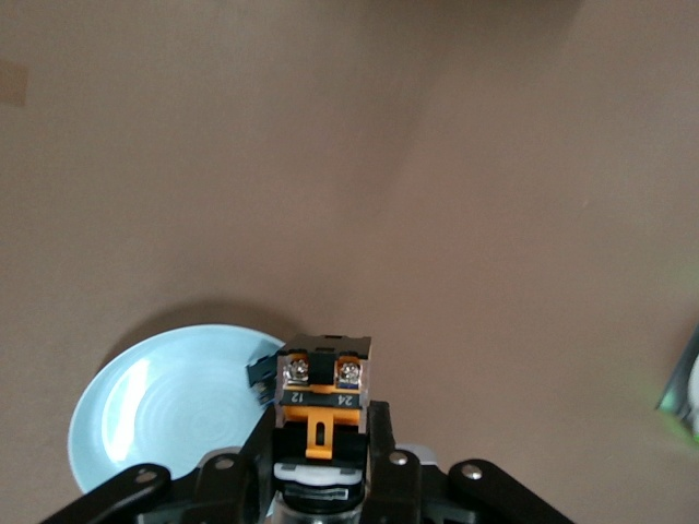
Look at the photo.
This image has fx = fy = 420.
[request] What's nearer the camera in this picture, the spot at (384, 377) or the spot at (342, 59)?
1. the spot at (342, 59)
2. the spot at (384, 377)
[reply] 1
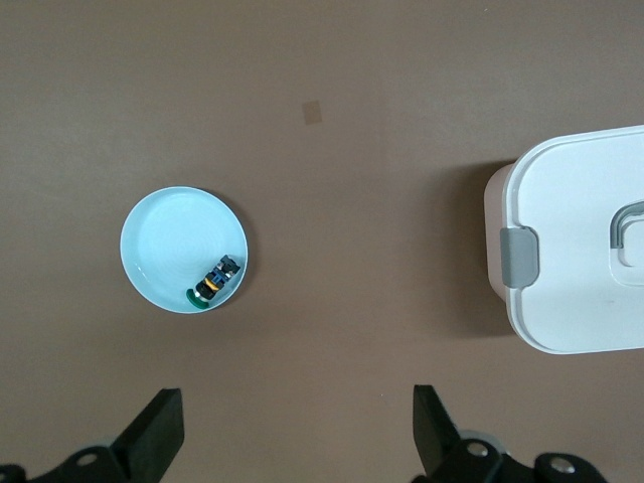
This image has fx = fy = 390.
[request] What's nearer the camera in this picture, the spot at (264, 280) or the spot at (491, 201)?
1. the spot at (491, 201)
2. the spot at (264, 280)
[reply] 1
